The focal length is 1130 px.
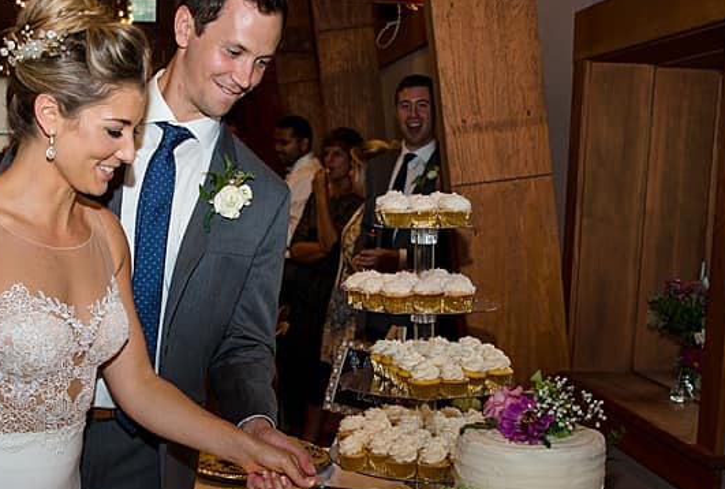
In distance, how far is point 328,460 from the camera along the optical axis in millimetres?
2996

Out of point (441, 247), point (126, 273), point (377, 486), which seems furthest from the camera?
point (441, 247)

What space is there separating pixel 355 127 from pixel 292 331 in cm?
231

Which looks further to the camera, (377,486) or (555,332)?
(555,332)

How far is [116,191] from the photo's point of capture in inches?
92.4

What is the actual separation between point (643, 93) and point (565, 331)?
34.9 inches

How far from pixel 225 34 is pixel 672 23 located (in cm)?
141

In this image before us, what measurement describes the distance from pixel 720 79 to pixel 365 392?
1984 millimetres

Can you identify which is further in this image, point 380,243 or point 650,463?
point 380,243

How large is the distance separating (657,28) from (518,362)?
41.9 inches

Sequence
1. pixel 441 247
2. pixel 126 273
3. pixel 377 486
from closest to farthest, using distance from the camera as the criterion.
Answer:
1. pixel 126 273
2. pixel 377 486
3. pixel 441 247

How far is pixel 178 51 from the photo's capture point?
2.38m

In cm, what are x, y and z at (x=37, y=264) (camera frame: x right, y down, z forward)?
(-52, 3, 180)

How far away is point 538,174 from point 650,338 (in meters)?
0.95

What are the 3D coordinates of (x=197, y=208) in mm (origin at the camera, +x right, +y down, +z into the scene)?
(-342, -75, 2339)

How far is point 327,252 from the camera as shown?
633cm

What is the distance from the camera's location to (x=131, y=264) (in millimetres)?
2222

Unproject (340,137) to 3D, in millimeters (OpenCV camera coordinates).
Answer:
(-125, -581, 6277)

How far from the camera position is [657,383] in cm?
400

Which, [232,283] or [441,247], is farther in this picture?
[441,247]

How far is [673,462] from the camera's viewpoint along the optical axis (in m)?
3.07

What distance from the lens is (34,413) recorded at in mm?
1837

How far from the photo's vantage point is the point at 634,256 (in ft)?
13.3
